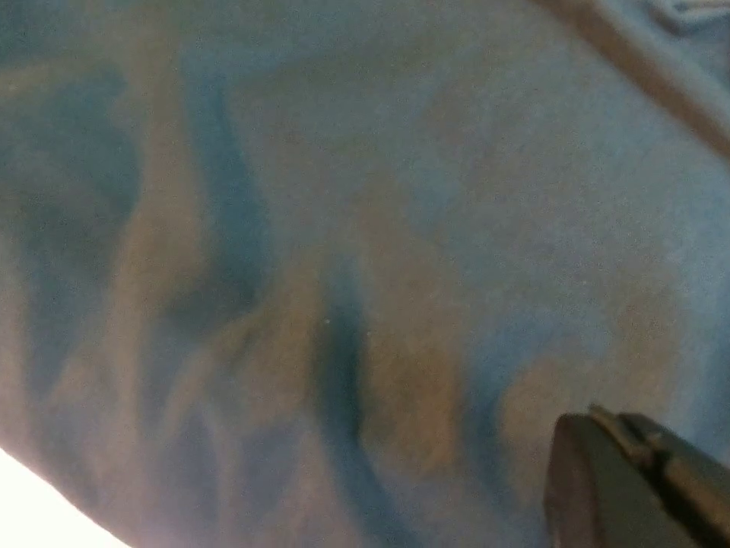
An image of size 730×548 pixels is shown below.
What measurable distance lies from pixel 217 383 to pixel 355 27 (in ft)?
0.355

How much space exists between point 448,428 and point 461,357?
1.8cm

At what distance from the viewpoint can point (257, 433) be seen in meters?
0.175

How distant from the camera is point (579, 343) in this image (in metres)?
0.173

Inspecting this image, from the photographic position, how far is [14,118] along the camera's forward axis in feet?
0.656

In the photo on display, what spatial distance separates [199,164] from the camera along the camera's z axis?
0.194 metres

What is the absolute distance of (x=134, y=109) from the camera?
0.662 feet

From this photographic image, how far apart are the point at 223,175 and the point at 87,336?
5.8 centimetres

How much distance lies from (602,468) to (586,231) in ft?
0.313

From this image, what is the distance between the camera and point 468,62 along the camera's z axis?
0.192 m

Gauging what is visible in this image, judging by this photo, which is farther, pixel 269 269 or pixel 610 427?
pixel 269 269

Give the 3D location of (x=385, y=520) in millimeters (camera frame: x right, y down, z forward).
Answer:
(5, 63, 174)

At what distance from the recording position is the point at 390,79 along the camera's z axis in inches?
7.72

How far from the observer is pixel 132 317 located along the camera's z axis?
18.3 centimetres

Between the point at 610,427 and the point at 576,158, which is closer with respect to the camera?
the point at 610,427

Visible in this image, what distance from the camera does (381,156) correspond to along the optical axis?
0.191 m

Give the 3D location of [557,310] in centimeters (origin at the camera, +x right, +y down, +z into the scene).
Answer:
(4.9, 0.9, 17.6)

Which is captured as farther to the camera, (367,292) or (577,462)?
(367,292)

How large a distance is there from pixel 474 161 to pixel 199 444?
0.104 meters

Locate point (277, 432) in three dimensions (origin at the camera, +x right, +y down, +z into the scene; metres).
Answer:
(-0.022, 0.040, 0.175)
